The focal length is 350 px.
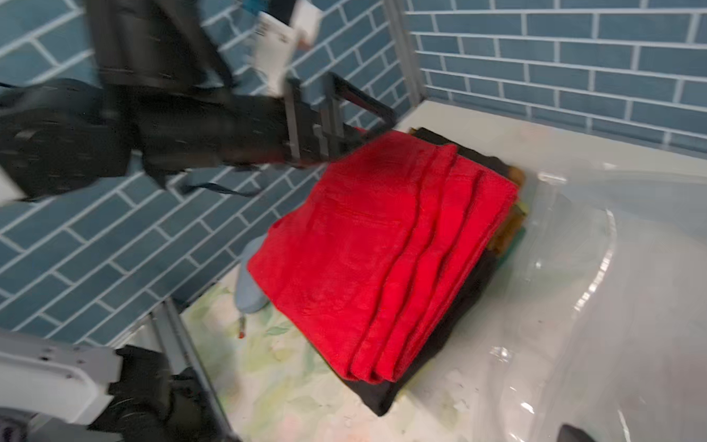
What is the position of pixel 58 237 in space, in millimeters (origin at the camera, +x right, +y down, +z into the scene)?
(-467, 28, 622)

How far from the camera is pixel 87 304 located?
0.679 metres

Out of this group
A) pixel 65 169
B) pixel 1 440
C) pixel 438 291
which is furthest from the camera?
pixel 1 440

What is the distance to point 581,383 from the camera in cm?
35.3

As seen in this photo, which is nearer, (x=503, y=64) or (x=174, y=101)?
(x=174, y=101)

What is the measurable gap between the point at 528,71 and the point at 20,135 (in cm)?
71.9

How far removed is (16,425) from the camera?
2.012ft

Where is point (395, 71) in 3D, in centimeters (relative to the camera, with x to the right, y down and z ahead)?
(11.0, -34.0, 89.2)

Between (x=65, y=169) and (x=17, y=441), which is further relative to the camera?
(x=17, y=441)

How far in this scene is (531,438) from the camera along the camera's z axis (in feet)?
1.113

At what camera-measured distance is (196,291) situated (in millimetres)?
786

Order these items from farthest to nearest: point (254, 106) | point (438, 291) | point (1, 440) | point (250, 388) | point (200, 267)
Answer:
point (200, 267), point (1, 440), point (250, 388), point (438, 291), point (254, 106)

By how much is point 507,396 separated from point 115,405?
0.434 m

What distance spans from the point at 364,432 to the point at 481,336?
18.2 cm

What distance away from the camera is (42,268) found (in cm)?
62.6

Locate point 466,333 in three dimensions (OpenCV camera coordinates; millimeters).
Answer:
(149, 138, 444)

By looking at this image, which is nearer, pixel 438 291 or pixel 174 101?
pixel 174 101

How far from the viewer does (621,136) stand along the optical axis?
58.3cm

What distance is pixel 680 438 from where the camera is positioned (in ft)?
0.953

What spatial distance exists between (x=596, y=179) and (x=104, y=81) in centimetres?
61.0

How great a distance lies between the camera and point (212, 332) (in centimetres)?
63.3

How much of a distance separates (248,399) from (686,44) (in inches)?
29.96

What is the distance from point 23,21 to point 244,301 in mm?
450
